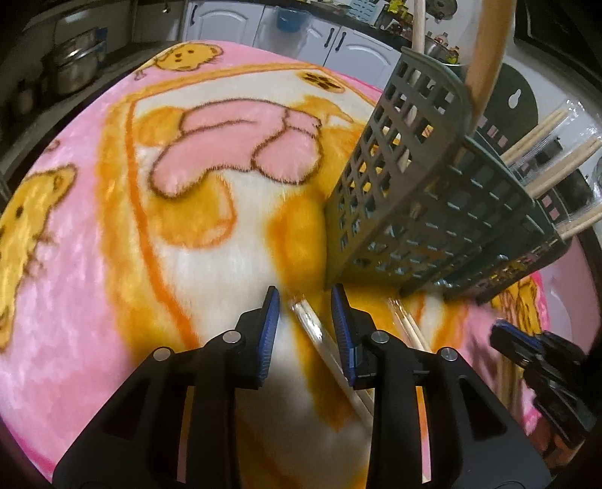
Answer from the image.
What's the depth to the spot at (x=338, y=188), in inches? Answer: Approximately 5.9 inches
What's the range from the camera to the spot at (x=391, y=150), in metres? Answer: Approximately 0.089 metres
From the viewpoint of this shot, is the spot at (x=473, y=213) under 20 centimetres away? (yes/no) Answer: Yes
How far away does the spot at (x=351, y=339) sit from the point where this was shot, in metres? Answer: Approximately 0.078 metres
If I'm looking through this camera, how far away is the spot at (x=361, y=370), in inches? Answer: Approximately 2.5 inches
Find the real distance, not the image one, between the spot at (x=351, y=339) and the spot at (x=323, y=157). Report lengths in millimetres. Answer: Approximately 164 millimetres
